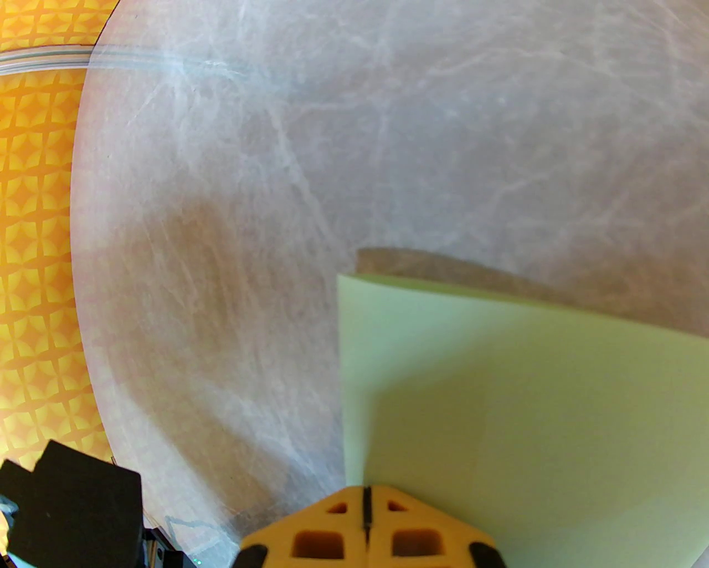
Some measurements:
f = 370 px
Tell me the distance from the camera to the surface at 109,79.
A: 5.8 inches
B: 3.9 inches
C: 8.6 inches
C

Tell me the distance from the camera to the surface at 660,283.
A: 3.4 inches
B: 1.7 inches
B

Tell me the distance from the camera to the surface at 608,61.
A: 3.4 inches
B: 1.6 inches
B

